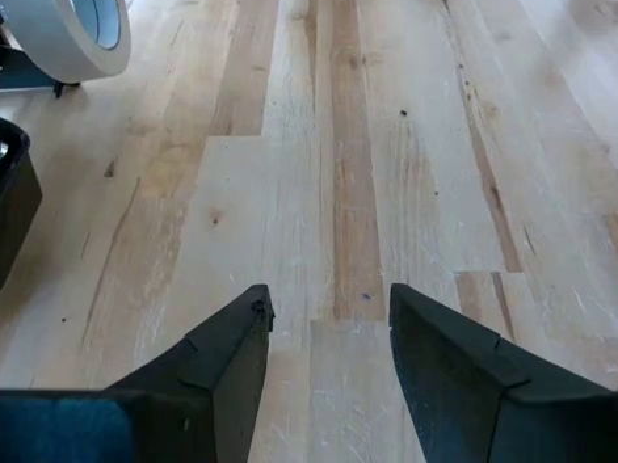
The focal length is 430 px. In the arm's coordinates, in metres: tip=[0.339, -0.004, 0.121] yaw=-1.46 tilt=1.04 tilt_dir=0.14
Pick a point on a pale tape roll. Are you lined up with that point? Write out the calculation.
Pale tape roll: at (72, 36)
Spot straight below the gripper: (333, 436)
Offset right in the image: about -0.154 m
Offset up in the image: about 0.213 m
Image right, in the arm's axes = (cos(yaw), sin(yaw)) = (cos(-1.46), sin(-1.46)) = (0.111, -0.994)
Image up, in the arm's axes = (-sin(yaw), cos(yaw)) = (0.994, 0.111)
Move = offset right * image right + offset up * image up = -0.154 * (0.111, -0.994) + 0.213 * (0.994, 0.111) = (0.195, 0.177) m
Target = tip + move = (0.339, -0.004) + (0.195, 0.177) = (0.534, 0.173) m
Length of the move = sqrt(0.195^2 + 0.177^2) = 0.263 m
Lined up (within 0.02 m)? 0.263 >= 0.02, so no
